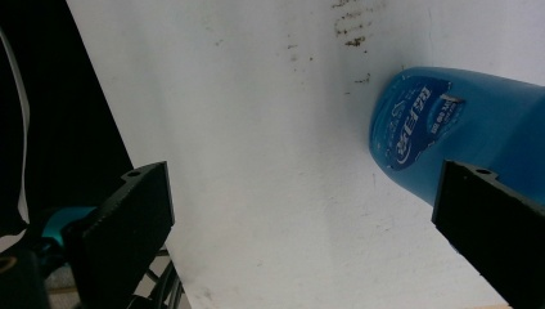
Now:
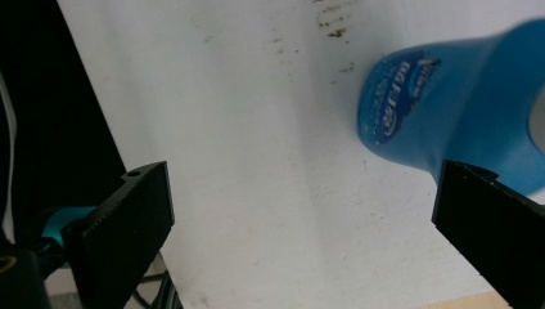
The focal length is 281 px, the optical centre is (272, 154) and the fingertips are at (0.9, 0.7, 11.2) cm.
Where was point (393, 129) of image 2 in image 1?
[407, 159]
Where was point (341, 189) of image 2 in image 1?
[348, 200]
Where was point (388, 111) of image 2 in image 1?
[403, 138]
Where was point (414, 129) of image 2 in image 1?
[428, 167]
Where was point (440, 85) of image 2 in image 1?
[461, 131]
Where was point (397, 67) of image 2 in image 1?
[417, 92]
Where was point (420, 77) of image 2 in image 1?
[441, 113]
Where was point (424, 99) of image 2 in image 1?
[443, 141]
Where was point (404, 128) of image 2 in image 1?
[418, 162]
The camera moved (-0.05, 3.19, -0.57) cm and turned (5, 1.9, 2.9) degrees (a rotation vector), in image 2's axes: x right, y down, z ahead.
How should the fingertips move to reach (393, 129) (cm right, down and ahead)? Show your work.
In image 1: (407, 159)
Lens distortion: small
Corrected for the turn = (407, 159) rotated by (-5, -1.9, -2.9) degrees = (397, 177)
Parallax in y = 177 − 129 = 48 px
Pixels from centre = 177 − 154 = 23 px
Depth = (focal length × move down − pixels from centre × move ahead) / parallax = (281 × 3.19 − 23 × (-0.57)) / 48 = (896.39 − (-13.11)) / 48 = 909.5 / 48 = 18.9 cm
Right of the camera ≈ 8.3 cm
Down from the camera ≈ -1.7 cm
From the fingertips = (right, down, depth) − fingertips = (8.3, -1.7, 18.9) − (0.9, 0.7, 11.2) = (7.4, -2.4, 7.7) cm
Is that point where the fingertips would close? no
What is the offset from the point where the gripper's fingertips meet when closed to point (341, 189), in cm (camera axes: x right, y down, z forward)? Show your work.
In image 1: (348, 200)
Lens distortion: small
Corrected for the turn = (348, 200) rotated by (-5, -1.9, -2.9) degrees = (342, 221)
Parallax in y = 221 − 189 = 32 px
Pixels from centre = 221 − 154 = 67 px
Depth = (focal length × move down − pixels from centre × move ahead) / parallax = (281 × 3.19 − 67 × (-0.57)) / 32 = (896.39 − (-38.19)) / 32 = 934.58 / 32 = 29.2 cm
Right of the camera = (x − centre x) × depth / focal length = (341 − 272) × 29.2 / 281 = 7.2 cm
Down from the camera = (y − centre y) × depth / focal length = (189 − 154) × 29.2 / 281 = 3.6 cm
From the fingertips = (right, down, depth) − fingertips = (7.2, 3.6, 29.2) − (0.9, 0.7, 11.2) = (6.3, 2.9, 18.0) cm
Is that point where the fingertips would close? no
